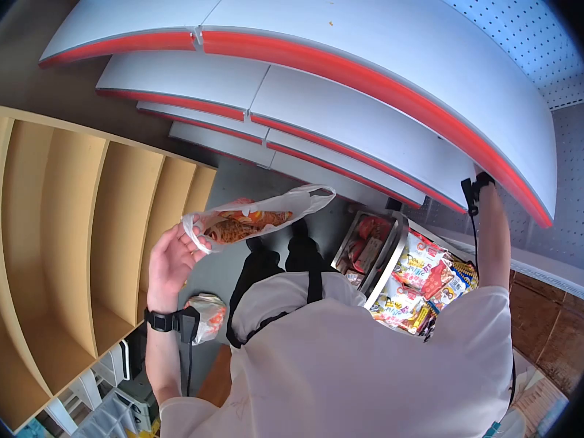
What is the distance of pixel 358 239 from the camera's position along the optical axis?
1.173 meters

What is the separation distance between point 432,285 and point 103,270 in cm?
132.7

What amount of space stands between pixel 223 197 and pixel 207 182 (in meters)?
0.170

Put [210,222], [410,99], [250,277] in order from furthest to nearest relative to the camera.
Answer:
[210,222] → [250,277] → [410,99]

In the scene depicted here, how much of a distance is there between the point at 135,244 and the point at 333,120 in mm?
859

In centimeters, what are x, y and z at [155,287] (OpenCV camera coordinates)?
(-22.5, 11.5, 31.1)

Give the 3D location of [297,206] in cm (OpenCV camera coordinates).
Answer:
(2.1, -4.9, 88.3)

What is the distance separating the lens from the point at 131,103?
0.835m

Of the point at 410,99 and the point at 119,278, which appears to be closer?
the point at 410,99

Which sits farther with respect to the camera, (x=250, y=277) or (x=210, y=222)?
(x=210, y=222)

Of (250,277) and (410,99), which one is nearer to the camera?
(410,99)

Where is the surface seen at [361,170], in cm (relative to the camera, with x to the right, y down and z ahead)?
(26.2, -18.2, 80.0)

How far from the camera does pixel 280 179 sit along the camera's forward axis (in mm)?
1431

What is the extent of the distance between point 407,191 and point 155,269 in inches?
34.04

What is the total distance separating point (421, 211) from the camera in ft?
3.293

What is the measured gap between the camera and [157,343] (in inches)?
12.05

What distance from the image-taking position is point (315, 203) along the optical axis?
0.766 m

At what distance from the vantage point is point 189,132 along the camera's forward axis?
122.4 cm

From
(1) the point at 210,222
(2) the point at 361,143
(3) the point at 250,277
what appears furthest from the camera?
(1) the point at 210,222

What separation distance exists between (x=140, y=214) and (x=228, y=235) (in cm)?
37.3

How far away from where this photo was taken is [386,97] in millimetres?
221

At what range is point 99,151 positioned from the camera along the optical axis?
0.408m

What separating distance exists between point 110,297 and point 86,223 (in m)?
0.540
